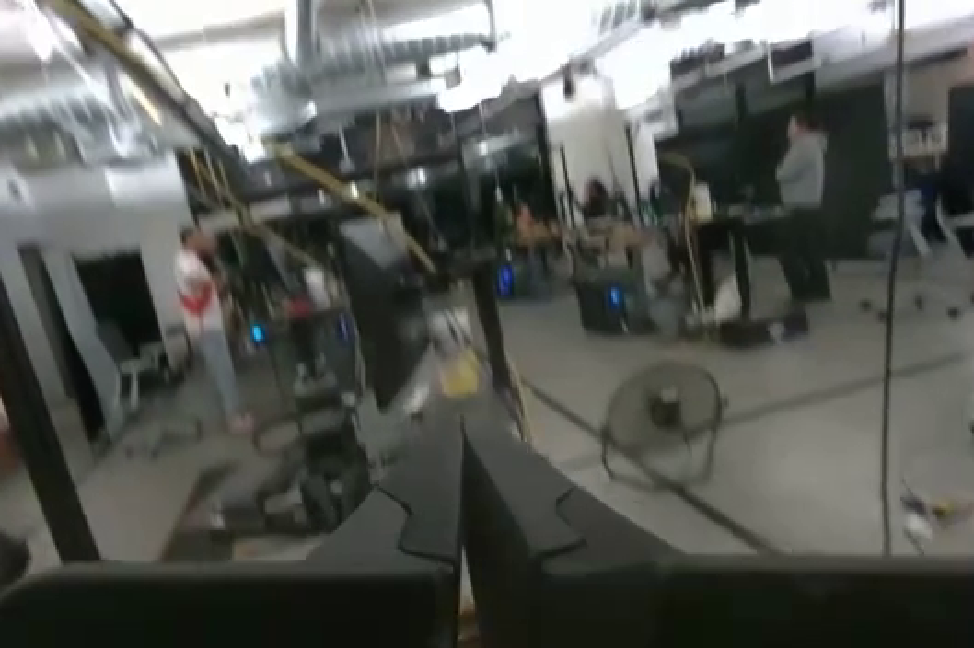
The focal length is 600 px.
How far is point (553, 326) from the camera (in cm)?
594.1
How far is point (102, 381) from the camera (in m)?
4.773
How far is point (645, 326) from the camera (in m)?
5.199
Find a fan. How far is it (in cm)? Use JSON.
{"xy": [669, 404], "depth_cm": 279.7}
